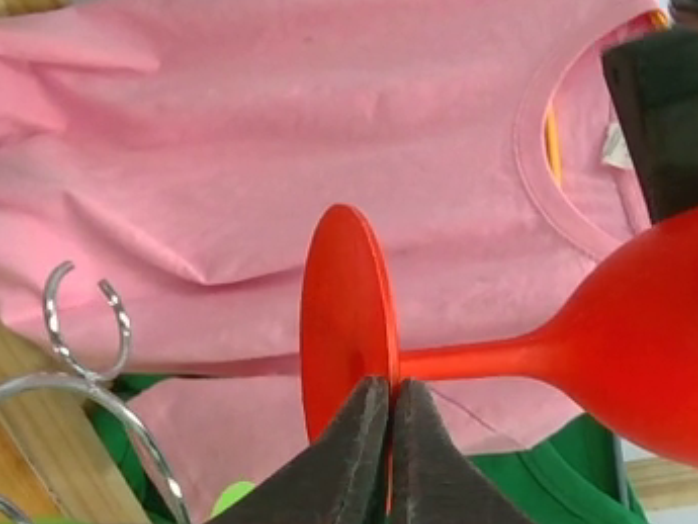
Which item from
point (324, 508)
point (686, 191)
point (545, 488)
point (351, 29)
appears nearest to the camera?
point (324, 508)

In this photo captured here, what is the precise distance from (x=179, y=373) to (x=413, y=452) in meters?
0.42

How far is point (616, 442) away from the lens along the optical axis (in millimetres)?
535

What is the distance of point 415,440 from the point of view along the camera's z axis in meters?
0.11

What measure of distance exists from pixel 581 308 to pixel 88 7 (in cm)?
56.7

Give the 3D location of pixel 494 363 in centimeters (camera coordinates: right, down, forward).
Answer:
(3.5, 2.5, 18.8)

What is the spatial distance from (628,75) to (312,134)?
0.36 meters

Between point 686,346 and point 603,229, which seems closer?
point 686,346

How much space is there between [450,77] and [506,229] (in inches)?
5.32

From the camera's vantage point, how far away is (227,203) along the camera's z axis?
56.4 cm

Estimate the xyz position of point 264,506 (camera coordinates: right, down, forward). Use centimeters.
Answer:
(-0.9, 2.6, 8.5)

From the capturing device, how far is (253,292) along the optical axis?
1.664ft

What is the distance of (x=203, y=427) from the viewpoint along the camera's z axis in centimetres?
46.6

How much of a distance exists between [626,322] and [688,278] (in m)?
0.02

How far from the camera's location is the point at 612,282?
198 millimetres

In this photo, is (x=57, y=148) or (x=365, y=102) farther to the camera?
(x=57, y=148)

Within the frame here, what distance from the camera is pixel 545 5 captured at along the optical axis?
0.55m

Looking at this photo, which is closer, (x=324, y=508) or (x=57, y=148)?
(x=324, y=508)

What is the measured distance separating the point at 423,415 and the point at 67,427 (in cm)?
48.8

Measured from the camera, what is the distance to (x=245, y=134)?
1.956ft

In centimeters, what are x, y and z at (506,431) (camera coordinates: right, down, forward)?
(8.7, 9.4, 42.5)

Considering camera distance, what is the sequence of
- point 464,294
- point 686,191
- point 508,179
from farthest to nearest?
point 508,179
point 464,294
point 686,191

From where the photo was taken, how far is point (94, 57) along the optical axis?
0.64 m
